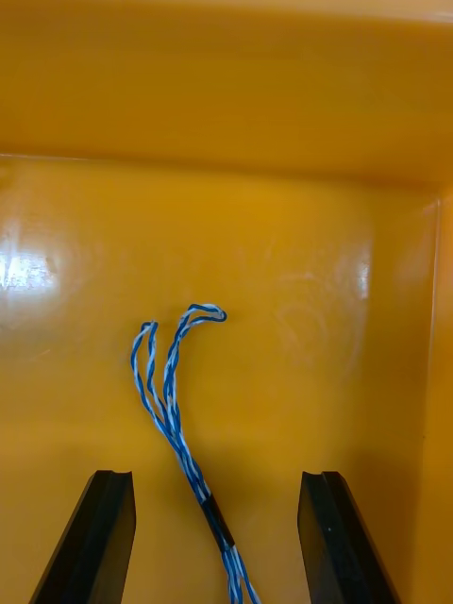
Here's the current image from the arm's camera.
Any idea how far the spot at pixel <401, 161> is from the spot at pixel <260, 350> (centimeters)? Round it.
Roughly 7 cm.

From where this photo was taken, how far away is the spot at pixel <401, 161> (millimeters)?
Roughly 114 mm.

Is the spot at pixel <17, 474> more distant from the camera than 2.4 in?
Yes.

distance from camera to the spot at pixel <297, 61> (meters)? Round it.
Roughly 0.08 m.

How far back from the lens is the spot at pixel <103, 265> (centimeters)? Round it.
Roughly 13 cm.

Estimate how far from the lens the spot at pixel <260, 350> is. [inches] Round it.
Roughly 5 in.

